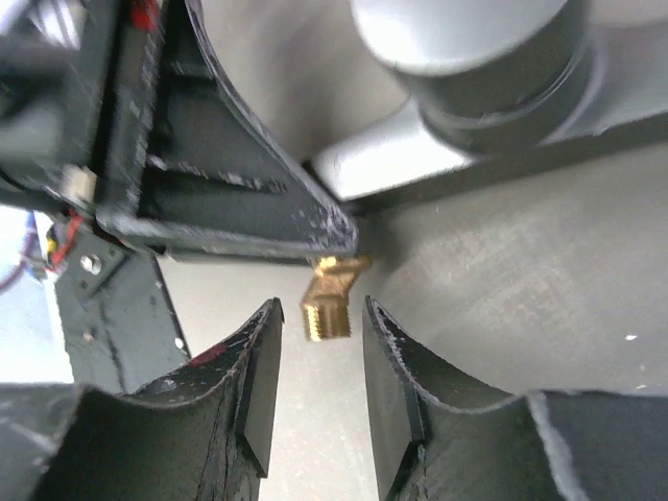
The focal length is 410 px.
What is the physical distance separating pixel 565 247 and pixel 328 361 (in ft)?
0.37

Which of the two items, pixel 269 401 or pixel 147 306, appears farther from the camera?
pixel 147 306

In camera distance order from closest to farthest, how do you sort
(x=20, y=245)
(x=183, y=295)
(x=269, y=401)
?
1. (x=269, y=401)
2. (x=183, y=295)
3. (x=20, y=245)

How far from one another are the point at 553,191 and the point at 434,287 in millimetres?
58

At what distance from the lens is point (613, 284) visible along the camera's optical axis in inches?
5.45

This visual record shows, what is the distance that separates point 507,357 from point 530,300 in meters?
0.02

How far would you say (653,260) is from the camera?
0.438 ft

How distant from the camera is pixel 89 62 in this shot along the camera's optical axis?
131 millimetres

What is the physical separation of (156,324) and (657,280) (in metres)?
0.26

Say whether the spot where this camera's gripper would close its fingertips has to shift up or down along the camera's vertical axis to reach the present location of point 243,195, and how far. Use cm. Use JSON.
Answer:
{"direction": "up", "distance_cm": 4.1}

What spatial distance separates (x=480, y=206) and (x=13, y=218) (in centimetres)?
45.2

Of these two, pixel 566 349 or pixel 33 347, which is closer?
pixel 566 349

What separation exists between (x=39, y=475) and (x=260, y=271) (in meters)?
0.20

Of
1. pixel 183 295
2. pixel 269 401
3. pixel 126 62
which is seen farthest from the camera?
pixel 183 295

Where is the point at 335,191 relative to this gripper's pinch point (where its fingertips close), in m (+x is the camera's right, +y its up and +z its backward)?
(0.004, 0.045, -0.015)

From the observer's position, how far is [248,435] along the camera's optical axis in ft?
0.26

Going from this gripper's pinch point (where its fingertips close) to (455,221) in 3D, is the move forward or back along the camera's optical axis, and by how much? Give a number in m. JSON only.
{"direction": "forward", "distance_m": 0.022}

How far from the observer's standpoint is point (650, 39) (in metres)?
0.12

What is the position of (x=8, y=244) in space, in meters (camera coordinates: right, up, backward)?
(-0.322, 0.009, -0.400)

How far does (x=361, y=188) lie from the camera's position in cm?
15.8

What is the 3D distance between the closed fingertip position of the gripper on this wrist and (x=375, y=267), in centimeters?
4.8

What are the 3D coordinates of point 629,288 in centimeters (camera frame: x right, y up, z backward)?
(10.0, -1.2, -13.6)

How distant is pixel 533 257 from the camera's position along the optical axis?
0.15 m

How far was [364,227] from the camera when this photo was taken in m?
0.20

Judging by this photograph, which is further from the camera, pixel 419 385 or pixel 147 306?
pixel 147 306

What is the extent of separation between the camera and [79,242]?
0.32 metres

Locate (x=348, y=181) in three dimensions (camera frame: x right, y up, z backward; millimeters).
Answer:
(6, 29, -161)
